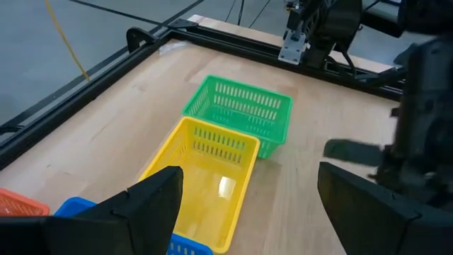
Question: Distance the end effector must still advance to draw even with the green tray at column 233, row 105 (centimetres)?
Answer: Approximately 31.2 cm.

Question: Distance the end effector must still advance to draw even with the yellow tray at column 213, row 151 (centimetres)?
Answer: Approximately 21.3 cm.

Question: Compute the lateral displacement of the yellow tray at column 213, row 151 from the center of the fingertips. Measure in centimetres.
Answer: 3.3 cm to the left.

